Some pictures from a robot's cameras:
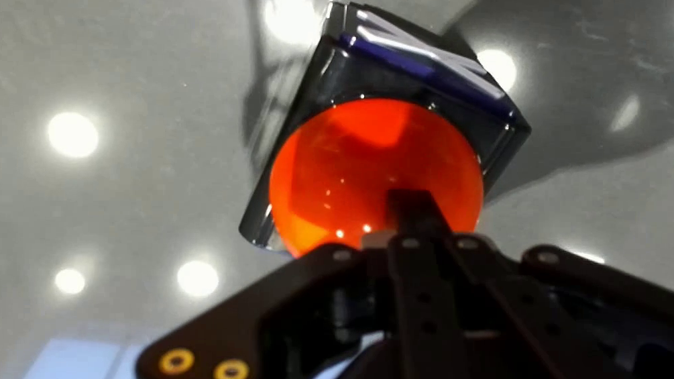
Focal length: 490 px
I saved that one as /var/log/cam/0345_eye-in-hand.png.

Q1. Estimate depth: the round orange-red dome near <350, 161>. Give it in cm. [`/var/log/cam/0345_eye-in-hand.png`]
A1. 17.5cm

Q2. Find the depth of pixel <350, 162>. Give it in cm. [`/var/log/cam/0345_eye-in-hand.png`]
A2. 17.5cm

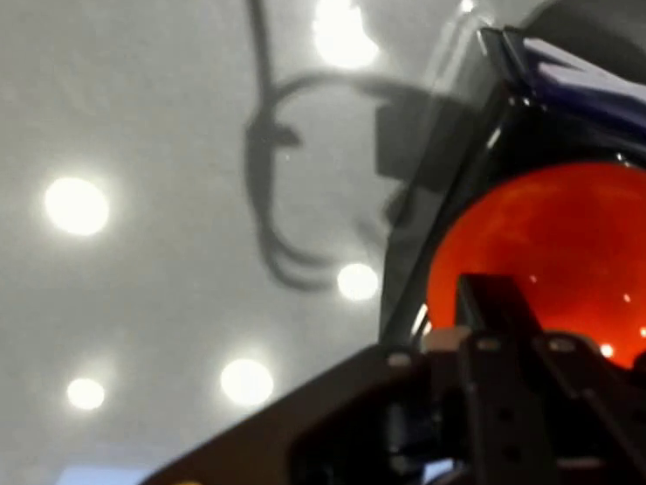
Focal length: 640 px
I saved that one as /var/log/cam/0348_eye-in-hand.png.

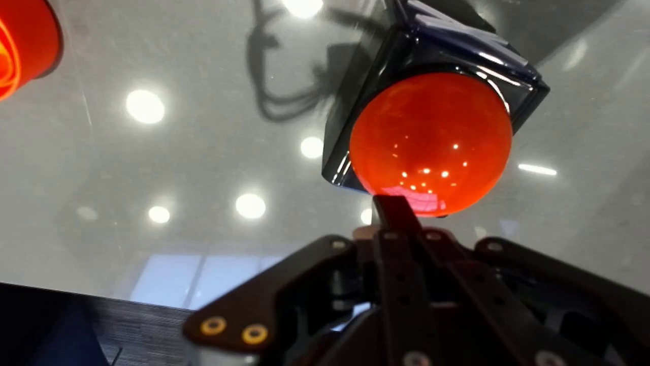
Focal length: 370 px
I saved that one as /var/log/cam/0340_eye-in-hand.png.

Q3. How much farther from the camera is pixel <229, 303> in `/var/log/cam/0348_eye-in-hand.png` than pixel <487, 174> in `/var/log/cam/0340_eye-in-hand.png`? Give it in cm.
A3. 13.6cm

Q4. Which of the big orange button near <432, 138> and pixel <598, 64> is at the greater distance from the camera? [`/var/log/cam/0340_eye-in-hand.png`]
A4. pixel <598, 64>

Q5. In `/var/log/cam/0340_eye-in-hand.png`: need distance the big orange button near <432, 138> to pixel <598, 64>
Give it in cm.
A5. 17.8cm

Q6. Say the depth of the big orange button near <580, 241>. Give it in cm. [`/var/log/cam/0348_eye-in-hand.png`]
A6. 16.0cm

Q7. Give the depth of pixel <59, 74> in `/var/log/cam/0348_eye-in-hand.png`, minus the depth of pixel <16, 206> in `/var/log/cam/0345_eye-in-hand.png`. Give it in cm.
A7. -5.4cm

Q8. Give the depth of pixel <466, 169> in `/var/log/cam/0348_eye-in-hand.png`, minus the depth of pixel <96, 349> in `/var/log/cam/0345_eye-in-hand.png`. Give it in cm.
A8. -20.9cm

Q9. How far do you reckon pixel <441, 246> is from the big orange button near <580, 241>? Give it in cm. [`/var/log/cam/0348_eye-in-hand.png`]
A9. 4.1cm

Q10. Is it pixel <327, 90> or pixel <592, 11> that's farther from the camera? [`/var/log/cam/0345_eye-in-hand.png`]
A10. pixel <592, 11>

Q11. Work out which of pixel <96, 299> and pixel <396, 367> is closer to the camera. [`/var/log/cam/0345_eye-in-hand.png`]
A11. pixel <396, 367>

